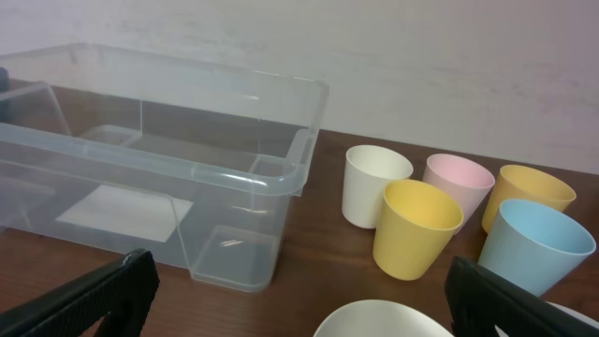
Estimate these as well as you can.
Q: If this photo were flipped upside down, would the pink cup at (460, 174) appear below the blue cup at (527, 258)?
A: yes
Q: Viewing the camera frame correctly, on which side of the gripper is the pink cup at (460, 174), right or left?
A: right
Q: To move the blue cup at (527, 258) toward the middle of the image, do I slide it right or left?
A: left
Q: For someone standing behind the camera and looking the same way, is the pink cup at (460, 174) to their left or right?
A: right
